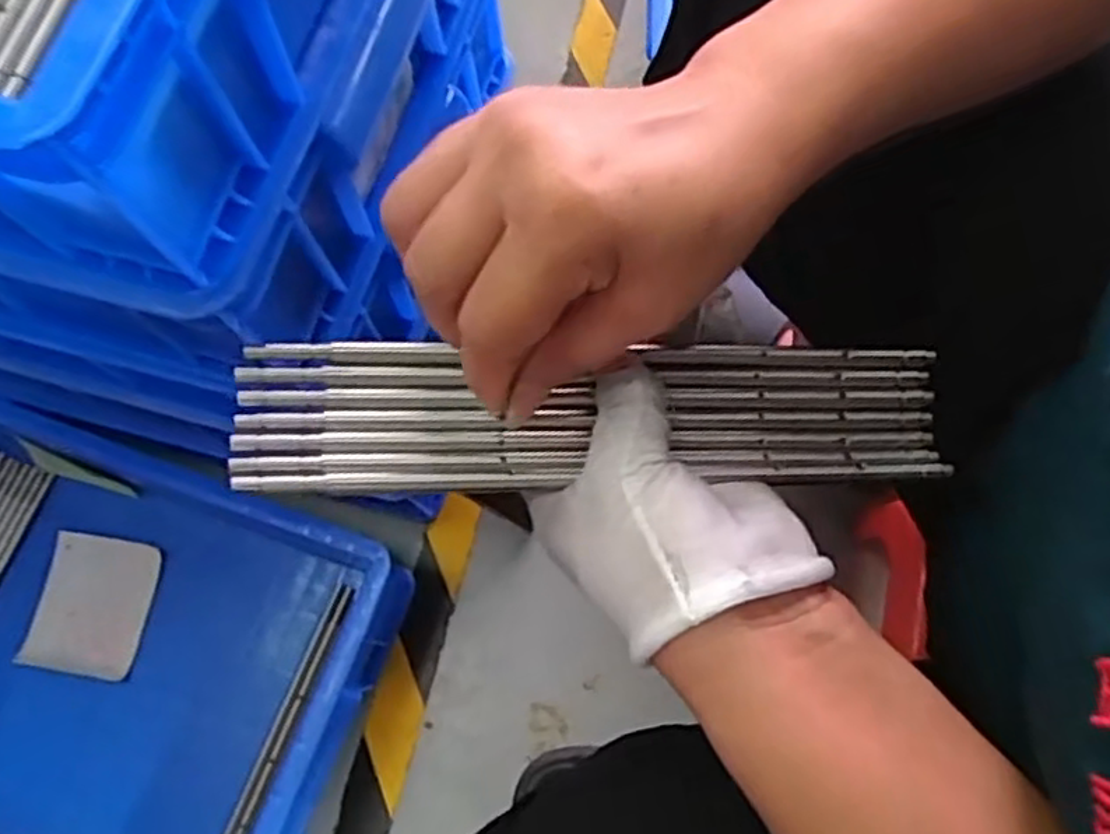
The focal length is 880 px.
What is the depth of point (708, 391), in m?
0.308
